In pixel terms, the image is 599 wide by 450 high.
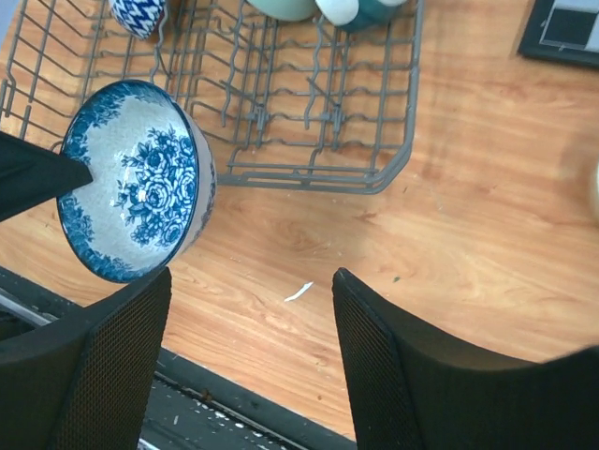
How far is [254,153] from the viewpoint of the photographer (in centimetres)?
44.8

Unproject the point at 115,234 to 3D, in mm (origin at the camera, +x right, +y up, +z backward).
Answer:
(-125, -7, -263)

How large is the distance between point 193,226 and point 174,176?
5.6 cm

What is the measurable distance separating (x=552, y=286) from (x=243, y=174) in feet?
1.016

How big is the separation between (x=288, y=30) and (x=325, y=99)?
102mm

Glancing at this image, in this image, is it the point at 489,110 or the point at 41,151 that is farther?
the point at 489,110

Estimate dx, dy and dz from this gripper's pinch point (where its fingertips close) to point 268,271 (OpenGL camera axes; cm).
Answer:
(-1.5, -3.0, -27.4)

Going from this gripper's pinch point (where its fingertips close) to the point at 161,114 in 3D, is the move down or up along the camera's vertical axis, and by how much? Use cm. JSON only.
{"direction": "up", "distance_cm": 8.7}

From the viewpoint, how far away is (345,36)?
0.440 metres

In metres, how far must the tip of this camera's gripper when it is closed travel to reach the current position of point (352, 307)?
0.045

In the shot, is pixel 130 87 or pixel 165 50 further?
pixel 165 50

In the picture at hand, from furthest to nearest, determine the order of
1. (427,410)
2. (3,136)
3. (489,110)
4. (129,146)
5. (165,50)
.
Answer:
(165,50), (489,110), (129,146), (3,136), (427,410)

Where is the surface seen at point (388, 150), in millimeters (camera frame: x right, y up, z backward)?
(89, 75, -415)

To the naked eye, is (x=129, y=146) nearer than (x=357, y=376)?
No

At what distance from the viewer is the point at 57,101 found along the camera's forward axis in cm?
52.6

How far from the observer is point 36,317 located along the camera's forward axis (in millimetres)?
476

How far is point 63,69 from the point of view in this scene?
53.2 centimetres

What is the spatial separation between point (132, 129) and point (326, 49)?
27.1 centimetres

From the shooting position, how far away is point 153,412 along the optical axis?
42.2cm

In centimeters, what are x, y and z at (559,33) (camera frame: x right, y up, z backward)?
(23.4, 17.3, -38.0)

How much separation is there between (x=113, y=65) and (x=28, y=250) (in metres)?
0.268

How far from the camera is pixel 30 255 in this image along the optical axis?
1.616ft

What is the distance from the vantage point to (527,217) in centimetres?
37.8

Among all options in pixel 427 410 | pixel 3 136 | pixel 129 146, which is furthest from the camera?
pixel 129 146

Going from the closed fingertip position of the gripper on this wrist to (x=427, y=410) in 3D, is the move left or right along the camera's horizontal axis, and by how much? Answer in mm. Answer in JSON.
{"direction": "right", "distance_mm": 38}

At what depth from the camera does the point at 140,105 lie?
0.787 feet

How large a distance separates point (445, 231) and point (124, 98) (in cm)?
30.0
